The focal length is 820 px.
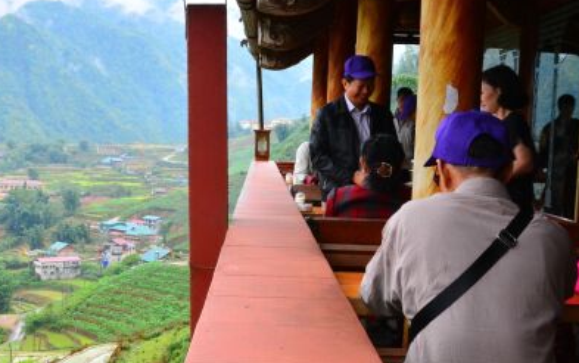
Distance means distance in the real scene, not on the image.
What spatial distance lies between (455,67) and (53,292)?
233 ft

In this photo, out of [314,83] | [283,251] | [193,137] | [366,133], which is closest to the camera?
[283,251]

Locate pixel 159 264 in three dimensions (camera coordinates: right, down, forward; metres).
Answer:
(-11.22, 7.20, 70.07)

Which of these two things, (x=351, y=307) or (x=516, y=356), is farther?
(x=351, y=307)

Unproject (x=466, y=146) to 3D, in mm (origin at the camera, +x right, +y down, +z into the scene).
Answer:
(481, -94, 2241)

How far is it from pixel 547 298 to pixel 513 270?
0.12m

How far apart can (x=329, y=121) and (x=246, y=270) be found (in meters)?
2.43

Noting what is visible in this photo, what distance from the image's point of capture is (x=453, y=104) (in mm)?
4048

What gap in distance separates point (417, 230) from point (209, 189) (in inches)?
91.2

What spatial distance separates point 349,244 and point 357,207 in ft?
0.81

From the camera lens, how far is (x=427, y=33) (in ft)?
13.7

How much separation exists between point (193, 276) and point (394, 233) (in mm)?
2310

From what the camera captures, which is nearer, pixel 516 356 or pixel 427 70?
pixel 516 356

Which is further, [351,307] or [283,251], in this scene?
[283,251]

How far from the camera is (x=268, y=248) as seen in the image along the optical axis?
12.2 ft

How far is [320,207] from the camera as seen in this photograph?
22.9 feet

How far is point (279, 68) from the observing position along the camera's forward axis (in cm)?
2108

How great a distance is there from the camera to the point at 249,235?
13.6 feet

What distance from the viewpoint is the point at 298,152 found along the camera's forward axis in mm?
10006

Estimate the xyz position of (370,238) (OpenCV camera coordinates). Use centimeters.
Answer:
(40, 28, 408)

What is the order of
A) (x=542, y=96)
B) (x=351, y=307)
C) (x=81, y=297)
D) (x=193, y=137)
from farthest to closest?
(x=81, y=297) > (x=542, y=96) > (x=193, y=137) > (x=351, y=307)

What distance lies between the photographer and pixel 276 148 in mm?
63117

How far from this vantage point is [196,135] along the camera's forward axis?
4.39 metres
